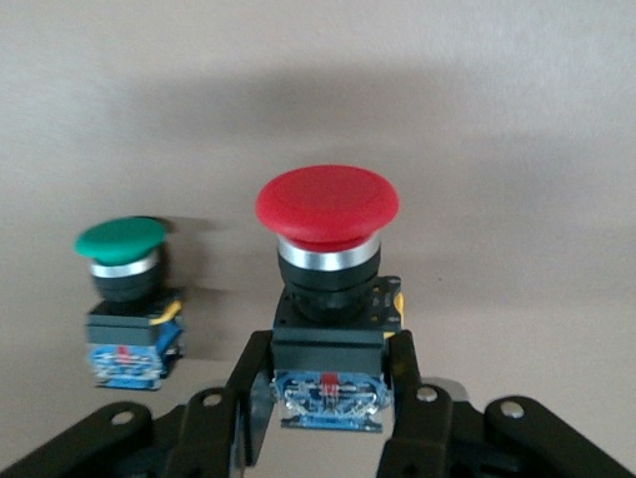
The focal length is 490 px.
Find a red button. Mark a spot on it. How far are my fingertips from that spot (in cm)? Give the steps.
Where the fingertips would meet: pixel (331, 355), depth ≈ 16.4 cm
Red button: pixel (325, 208), depth ≈ 13.6 cm
Forward = object depth − fingertip depth = 13.6 − 16.4 = -2.8 cm
Right of the fingertips ≈ 0.0 cm
Down from the fingertips ≈ -5.2 cm
Straight-line distance = √(forward² + right² + down²) = √((-2.8)² + 0.0² + (-5.2)²) = 5.9 cm
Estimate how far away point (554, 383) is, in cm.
23.9
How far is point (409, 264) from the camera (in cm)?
23.3
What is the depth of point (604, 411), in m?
0.239
